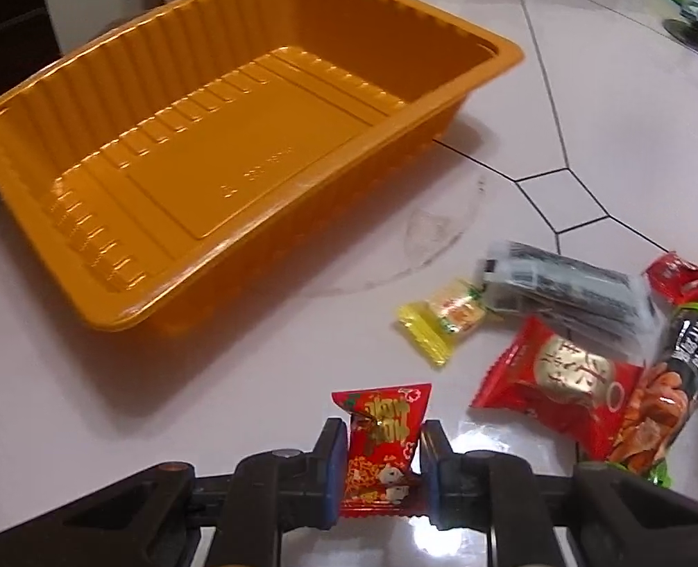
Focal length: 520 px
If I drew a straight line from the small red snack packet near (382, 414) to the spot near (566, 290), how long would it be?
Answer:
Estimated: 4.6 in.
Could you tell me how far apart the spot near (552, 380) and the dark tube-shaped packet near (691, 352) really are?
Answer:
My estimate is 3.5 in.
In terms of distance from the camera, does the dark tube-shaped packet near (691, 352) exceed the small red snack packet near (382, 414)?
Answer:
yes
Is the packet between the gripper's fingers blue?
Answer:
No, the packet between the gripper's fingers is red.
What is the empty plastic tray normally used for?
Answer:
Holding food or small items
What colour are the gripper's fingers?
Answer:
Black
